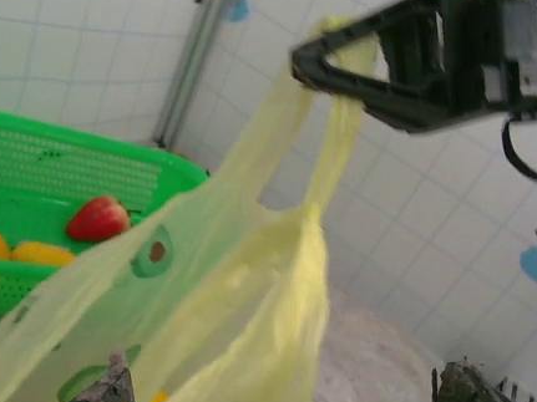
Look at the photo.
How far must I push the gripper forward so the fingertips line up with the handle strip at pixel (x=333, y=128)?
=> 179 mm.
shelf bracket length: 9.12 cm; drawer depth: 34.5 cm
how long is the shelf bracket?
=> the shelf bracket is 9.12 cm long.
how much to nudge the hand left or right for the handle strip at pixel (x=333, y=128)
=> 26 mm to the right.
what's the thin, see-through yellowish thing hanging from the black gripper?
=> it's a plastic bag with handles.
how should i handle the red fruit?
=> grip it gently so it doesn't bruise
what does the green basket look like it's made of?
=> it looks like it's made of plastic.
